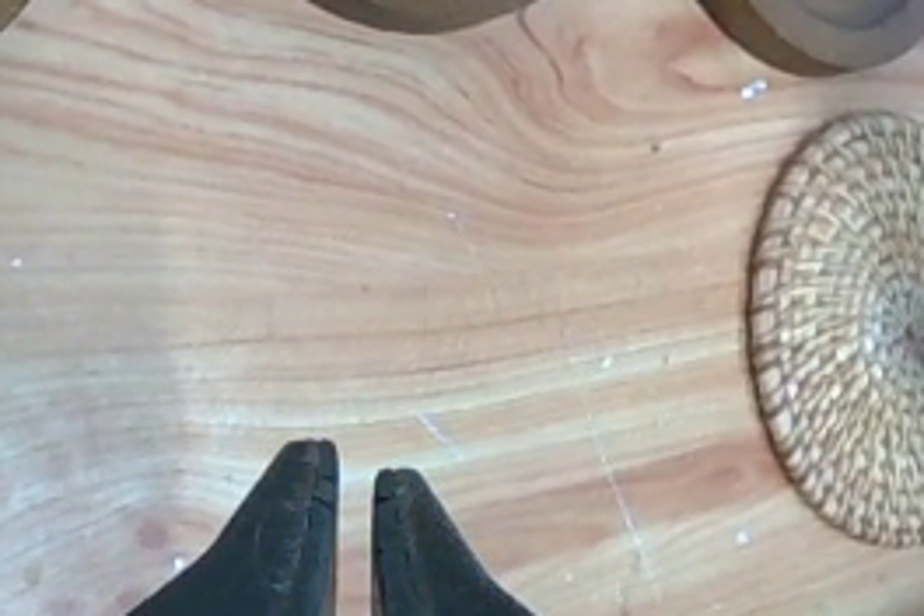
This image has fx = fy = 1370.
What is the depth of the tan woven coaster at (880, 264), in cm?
33.7
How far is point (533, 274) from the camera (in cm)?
27.6
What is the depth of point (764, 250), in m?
0.31
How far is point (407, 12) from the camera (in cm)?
24.9
